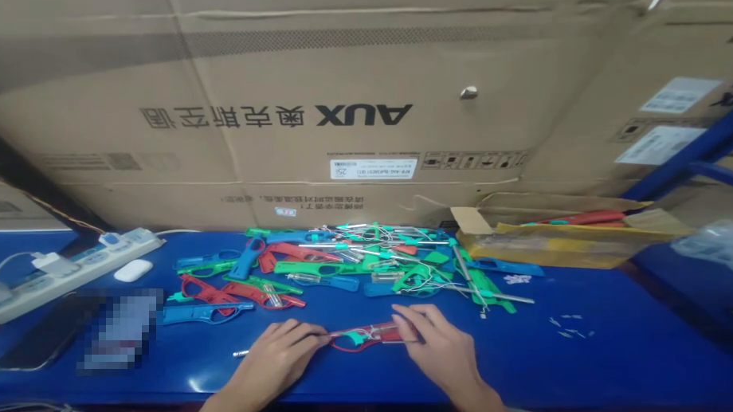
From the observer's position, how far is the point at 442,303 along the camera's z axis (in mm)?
430

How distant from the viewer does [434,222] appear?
1.941ft

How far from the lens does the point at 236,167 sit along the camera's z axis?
0.440m

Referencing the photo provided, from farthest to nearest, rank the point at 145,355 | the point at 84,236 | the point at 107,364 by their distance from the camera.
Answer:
1. the point at 84,236
2. the point at 145,355
3. the point at 107,364

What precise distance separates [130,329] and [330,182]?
18.44 inches

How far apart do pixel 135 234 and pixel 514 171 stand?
2.506ft

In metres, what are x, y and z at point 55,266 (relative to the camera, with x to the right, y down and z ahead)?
(-0.579, 0.144, 0.388)

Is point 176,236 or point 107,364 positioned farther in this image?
point 176,236

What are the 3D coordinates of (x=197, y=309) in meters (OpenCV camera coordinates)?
(-0.280, 0.226, 0.364)

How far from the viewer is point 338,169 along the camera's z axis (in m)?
0.454

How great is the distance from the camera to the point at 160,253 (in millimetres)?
475

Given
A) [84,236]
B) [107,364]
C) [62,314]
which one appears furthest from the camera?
[84,236]

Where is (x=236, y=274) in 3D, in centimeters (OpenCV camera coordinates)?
(-24.2, 16.6, 43.0)

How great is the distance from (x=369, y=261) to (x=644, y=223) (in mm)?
521

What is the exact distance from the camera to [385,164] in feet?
1.501

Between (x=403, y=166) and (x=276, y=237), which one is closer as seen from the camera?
(x=403, y=166)

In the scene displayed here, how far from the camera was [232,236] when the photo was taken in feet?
1.766

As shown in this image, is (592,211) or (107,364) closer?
(107,364)

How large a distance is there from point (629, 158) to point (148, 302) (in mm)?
877

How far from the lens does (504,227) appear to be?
0.463m

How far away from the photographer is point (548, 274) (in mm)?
523

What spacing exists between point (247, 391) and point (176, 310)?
0.226m

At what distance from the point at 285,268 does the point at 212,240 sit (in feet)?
0.694
